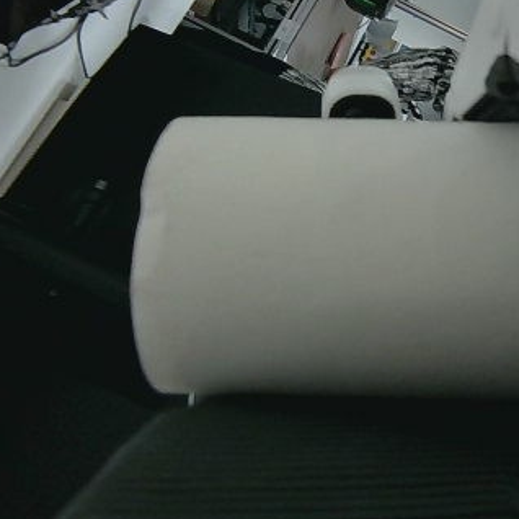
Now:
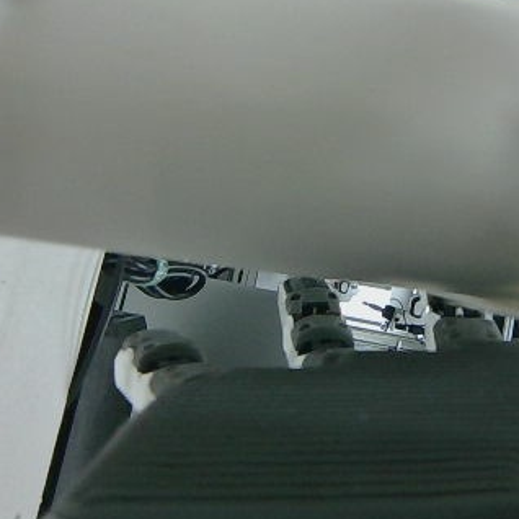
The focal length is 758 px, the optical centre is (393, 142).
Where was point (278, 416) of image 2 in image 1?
on the gripper
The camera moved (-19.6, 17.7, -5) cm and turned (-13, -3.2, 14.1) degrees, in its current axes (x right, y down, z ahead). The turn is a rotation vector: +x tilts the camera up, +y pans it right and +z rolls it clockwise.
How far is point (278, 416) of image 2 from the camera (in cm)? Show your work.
Match in image 1: it moves with the camera, so can't triangulate
Depth by eye ~ 9.9 cm
